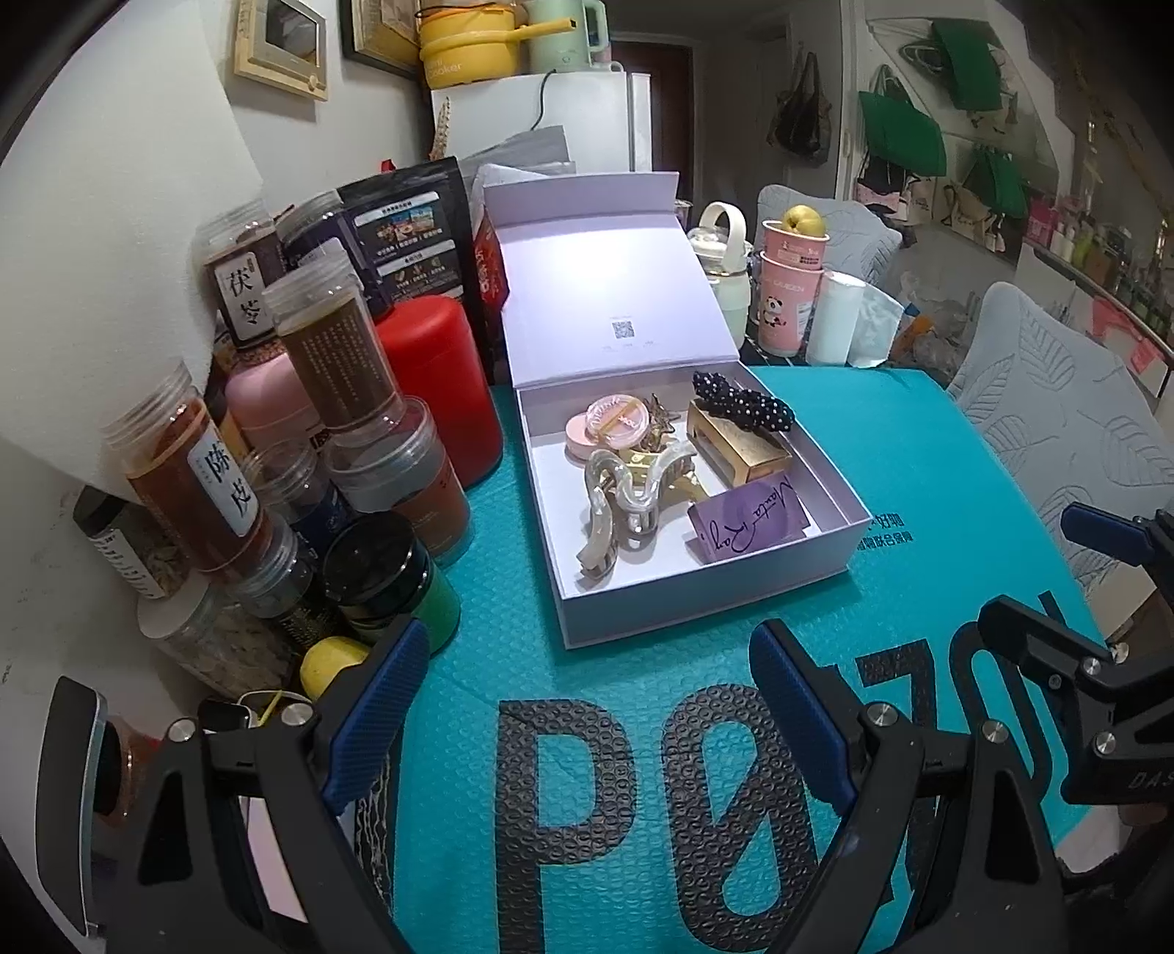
Tell me the width of the pink round case in the real world. Give it in centimeters. Reply in plain English.
=> Edge to edge, the pink round case spans 5.7 cm.
Compute the depth of the pink round case in camera coordinates. Give it in centimeters. Reply in plain English.
=> In this image, the depth of the pink round case is roughly 37.6 cm.
What distance separates the box lid from the camera, in centimeters? Reply in plain English.
=> The box lid lies at roughly 40.8 cm from the camera.
